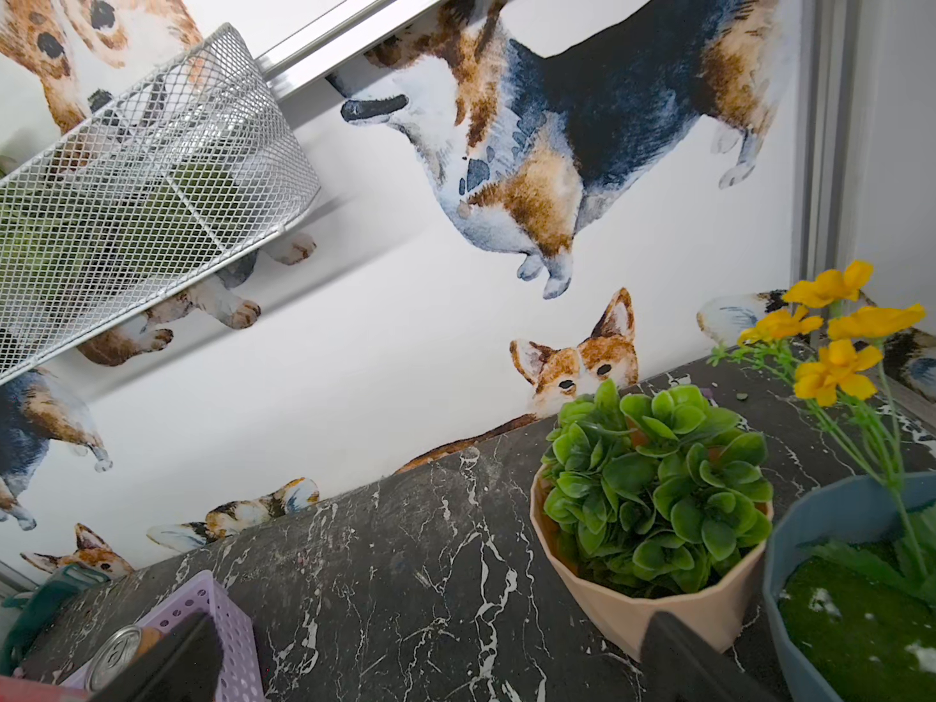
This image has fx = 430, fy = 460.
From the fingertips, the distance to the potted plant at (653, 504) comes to 19 cm.
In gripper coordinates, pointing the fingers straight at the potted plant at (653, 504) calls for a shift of 12 cm right and 7 cm down.
